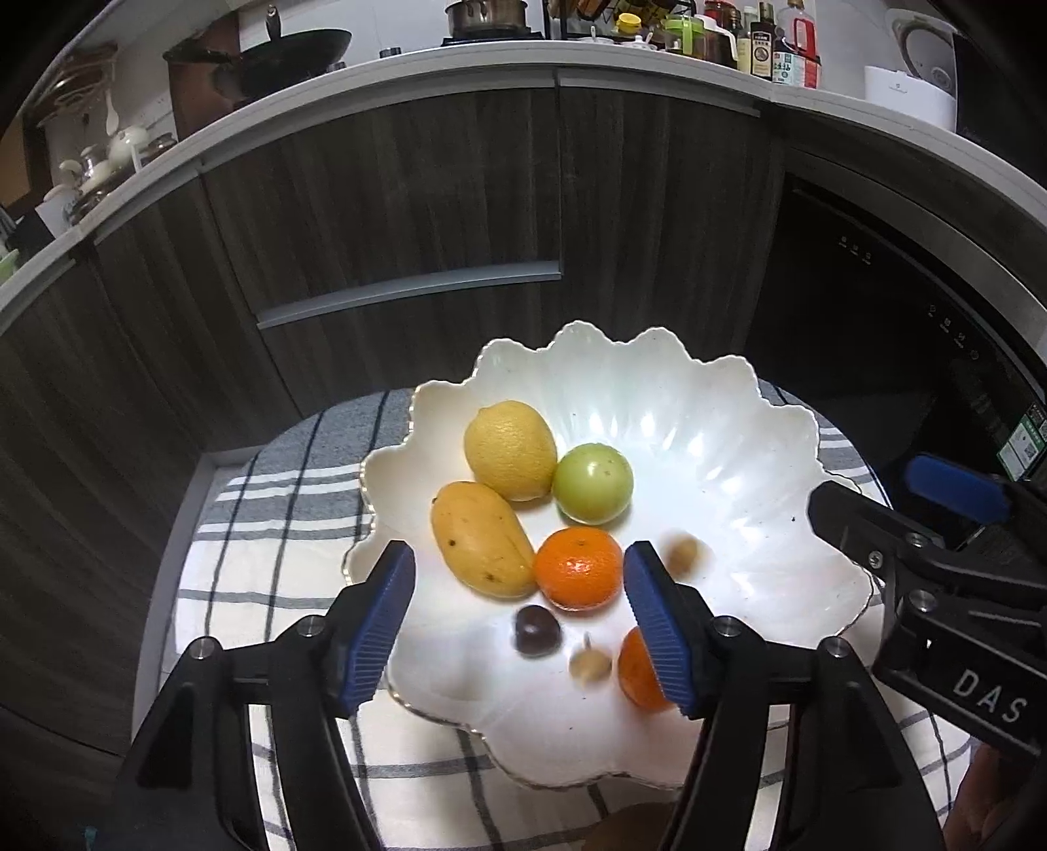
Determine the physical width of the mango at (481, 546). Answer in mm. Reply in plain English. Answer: Somewhere near 47 mm.
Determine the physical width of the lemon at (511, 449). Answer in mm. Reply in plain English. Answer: Somewhere near 53 mm.
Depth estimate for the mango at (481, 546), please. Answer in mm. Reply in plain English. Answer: Depth: 204 mm.
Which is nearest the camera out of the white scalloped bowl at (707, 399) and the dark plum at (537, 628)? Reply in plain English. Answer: The dark plum is closer.
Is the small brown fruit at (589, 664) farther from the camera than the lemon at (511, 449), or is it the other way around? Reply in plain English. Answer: The lemon is further away.
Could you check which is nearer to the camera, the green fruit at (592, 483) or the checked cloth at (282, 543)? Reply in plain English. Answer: The green fruit is nearer the lens.
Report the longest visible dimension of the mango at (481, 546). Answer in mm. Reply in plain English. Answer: My estimate is 74 mm.
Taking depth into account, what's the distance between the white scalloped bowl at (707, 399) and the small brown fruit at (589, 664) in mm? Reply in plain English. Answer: It's about 194 mm.
